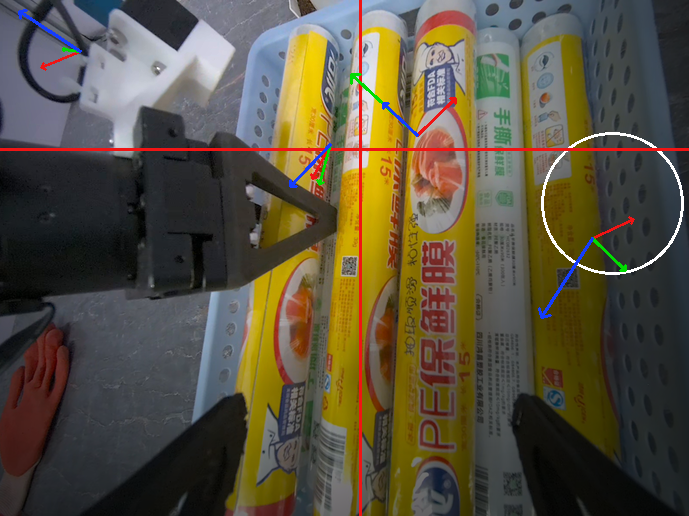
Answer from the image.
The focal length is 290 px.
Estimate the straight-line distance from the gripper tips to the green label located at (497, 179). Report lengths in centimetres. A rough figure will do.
14 cm.
